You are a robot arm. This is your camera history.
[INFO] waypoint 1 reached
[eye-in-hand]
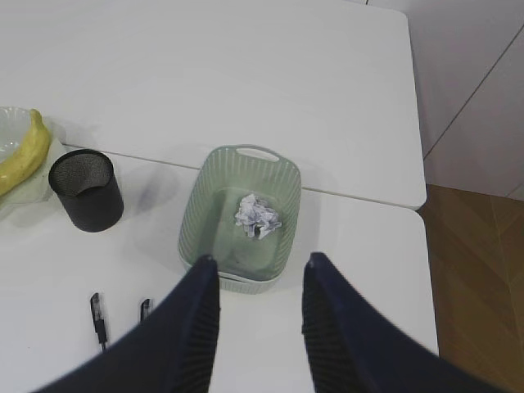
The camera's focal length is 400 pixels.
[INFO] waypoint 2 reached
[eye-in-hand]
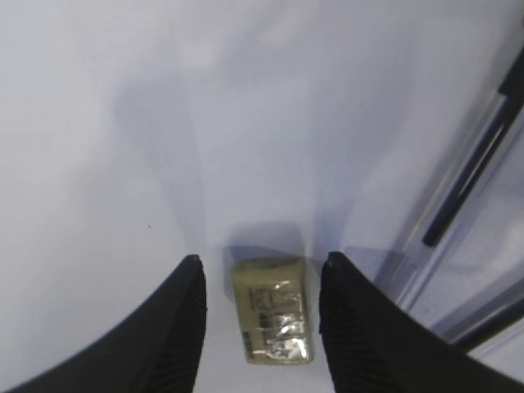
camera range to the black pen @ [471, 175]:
11.1 centimeters.
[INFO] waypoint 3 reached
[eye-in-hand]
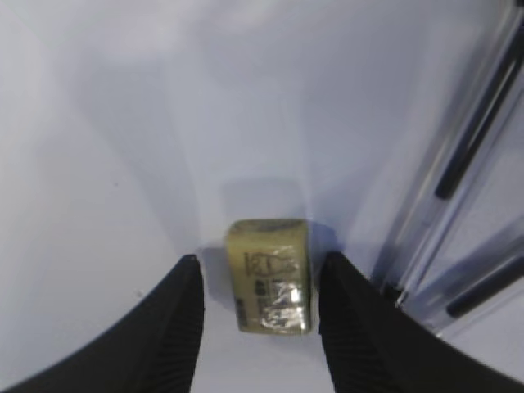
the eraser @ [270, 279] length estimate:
3.4 centimeters.
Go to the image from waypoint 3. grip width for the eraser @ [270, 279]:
2.3 centimeters.
